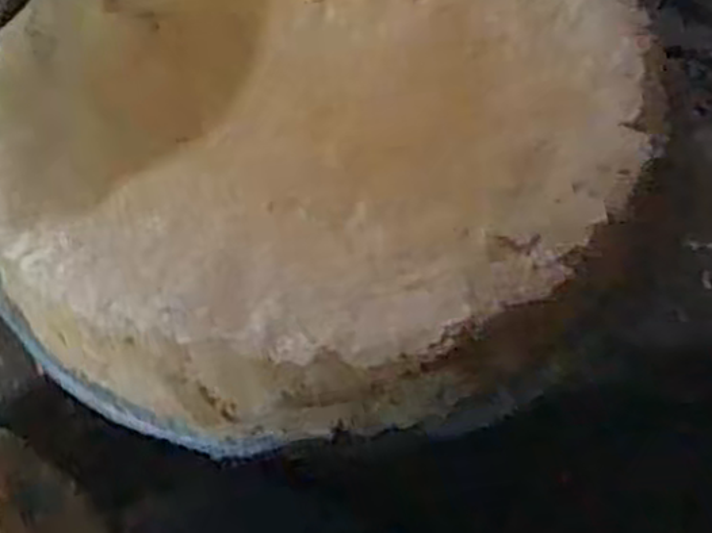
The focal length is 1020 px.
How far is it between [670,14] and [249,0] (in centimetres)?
85.5

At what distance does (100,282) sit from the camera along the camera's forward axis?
80.6cm

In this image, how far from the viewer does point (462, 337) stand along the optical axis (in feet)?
2.560

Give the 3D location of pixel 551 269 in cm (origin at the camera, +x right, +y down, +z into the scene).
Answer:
(15.3, 0.1, 81.4)

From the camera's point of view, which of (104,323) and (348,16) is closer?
(104,323)

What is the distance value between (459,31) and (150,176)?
1.042 ft

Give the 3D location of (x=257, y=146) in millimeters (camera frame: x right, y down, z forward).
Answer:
(-88, -107, 901)

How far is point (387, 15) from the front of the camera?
977 mm

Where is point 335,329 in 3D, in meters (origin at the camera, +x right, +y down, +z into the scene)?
(-0.016, 0.046, 0.785)

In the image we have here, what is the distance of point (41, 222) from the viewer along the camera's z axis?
83.6 cm

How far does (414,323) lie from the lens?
0.783 m

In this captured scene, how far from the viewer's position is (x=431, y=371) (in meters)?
0.782

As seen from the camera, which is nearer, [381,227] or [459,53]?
[381,227]

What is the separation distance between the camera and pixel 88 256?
32.22 inches

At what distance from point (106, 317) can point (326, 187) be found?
0.702 ft

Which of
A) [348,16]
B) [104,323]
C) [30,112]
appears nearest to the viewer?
[104,323]

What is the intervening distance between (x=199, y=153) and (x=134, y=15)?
0.202m

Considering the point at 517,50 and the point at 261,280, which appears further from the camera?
the point at 517,50

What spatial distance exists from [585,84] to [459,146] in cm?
12.5

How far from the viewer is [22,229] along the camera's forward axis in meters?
0.839

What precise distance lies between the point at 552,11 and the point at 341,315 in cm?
36.1

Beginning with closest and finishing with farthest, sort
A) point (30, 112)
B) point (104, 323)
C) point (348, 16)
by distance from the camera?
point (104, 323) → point (30, 112) → point (348, 16)

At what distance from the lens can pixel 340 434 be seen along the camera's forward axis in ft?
2.688
